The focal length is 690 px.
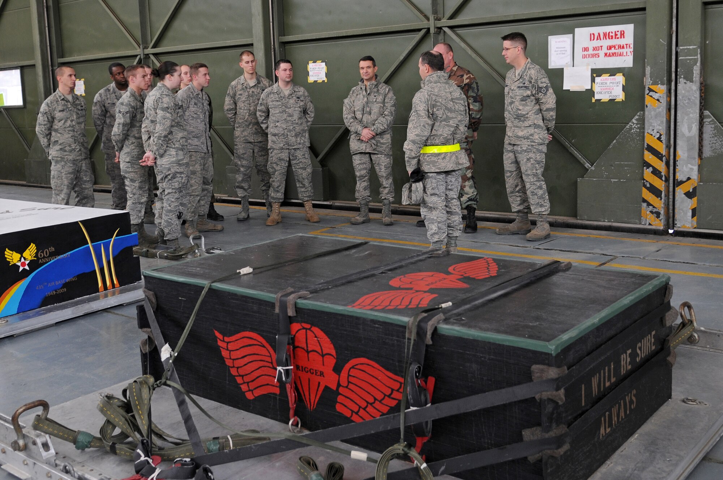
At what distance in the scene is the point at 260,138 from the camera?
9.17 metres

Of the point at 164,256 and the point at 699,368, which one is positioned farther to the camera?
the point at 164,256

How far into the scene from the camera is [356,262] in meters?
3.46

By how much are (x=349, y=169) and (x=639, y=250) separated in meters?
4.45

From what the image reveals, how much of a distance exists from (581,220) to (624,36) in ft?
6.71

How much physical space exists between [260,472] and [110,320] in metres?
2.83

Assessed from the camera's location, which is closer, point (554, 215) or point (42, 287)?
point (42, 287)

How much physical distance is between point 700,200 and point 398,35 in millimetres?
4250

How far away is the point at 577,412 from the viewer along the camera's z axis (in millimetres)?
2346

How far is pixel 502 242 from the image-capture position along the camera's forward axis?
7.32m

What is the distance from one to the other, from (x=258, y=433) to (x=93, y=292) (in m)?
3.18

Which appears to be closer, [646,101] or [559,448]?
[559,448]

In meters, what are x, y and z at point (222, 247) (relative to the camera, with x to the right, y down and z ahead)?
(-1.51, 0.08, 7.52)

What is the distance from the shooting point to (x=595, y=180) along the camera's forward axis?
25.5 feet

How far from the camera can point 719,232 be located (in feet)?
23.3

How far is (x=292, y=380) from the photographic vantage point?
2.80 metres

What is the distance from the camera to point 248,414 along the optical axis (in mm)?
3086

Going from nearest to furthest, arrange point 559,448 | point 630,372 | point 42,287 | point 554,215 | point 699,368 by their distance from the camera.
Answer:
point 559,448
point 630,372
point 699,368
point 42,287
point 554,215

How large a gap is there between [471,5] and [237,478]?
7227 millimetres

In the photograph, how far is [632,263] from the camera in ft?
20.1

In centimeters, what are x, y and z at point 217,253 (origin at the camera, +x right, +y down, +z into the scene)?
(-77, 7, 369)

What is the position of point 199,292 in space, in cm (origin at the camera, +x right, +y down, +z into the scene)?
(-73, 24, 312)

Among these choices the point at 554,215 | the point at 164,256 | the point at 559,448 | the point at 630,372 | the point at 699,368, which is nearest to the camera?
the point at 559,448
